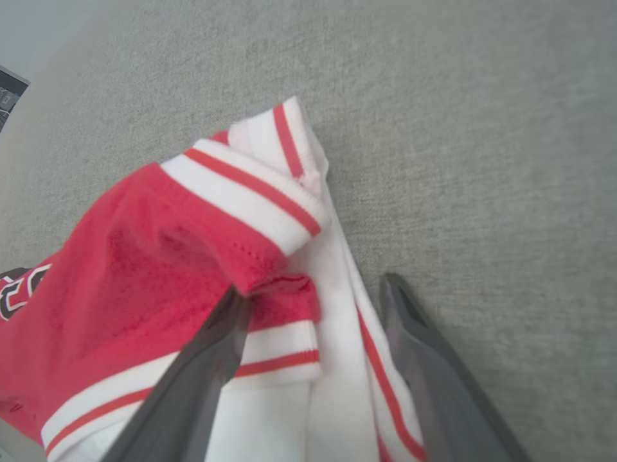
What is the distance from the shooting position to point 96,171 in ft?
0.630

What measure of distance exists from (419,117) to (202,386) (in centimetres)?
9.0

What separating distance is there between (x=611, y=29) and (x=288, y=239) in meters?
0.092

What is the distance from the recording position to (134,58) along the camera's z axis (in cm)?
20.7

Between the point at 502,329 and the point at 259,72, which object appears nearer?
the point at 502,329

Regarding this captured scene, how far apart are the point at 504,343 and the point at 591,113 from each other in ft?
0.184

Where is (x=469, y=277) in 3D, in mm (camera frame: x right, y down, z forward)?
(39, 11, 75)

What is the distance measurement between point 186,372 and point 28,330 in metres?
0.106

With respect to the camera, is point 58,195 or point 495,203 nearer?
point 495,203

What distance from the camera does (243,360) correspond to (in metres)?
0.093

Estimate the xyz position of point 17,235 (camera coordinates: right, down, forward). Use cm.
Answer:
(-23.6, 0.3, 25.1)

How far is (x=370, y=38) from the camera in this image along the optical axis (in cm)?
10.9

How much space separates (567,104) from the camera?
74 millimetres

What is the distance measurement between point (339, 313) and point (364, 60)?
0.271 ft

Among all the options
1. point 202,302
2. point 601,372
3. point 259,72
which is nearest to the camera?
point 601,372

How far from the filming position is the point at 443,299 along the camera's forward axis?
0.077m

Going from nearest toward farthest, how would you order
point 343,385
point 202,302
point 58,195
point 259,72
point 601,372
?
point 601,372
point 343,385
point 202,302
point 259,72
point 58,195

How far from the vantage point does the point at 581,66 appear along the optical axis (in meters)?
0.074

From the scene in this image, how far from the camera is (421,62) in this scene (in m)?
0.097

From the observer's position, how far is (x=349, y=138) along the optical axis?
4.04 inches

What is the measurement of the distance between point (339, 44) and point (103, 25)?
0.269 m

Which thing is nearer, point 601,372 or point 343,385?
point 601,372

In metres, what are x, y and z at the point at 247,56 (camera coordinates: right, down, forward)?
(-0.026, -0.075, 0.142)
